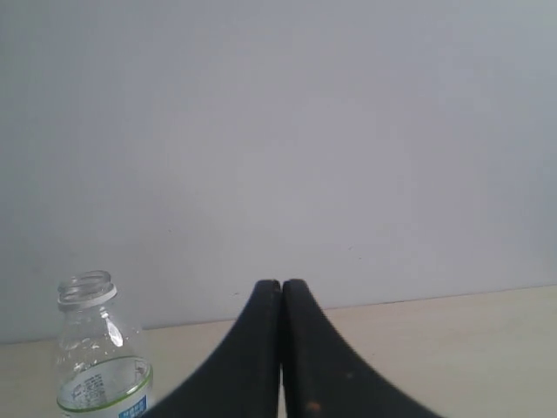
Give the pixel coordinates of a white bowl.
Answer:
Not in frame.
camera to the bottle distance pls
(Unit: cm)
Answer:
32.3
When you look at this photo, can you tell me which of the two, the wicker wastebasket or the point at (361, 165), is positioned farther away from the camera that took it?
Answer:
Not in view.
